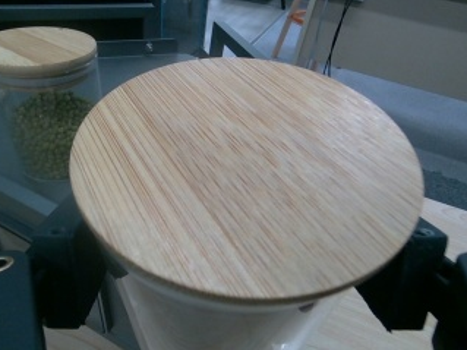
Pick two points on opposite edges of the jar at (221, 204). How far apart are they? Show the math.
Actual span ~ 5.1 cm
Edges: (78, 204), (422, 204)
Span in the image = 422 - 78 = 344 px
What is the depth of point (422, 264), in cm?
6.3
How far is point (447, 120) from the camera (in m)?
1.91
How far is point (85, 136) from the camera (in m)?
0.06
